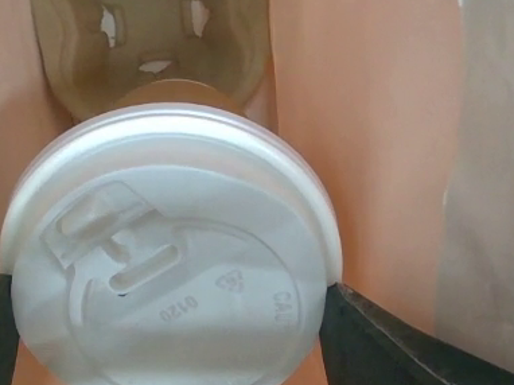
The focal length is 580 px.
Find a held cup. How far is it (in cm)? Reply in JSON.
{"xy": [170, 247], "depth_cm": 13.5}
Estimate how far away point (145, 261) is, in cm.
13.7
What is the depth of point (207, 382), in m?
0.152
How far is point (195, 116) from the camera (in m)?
0.131
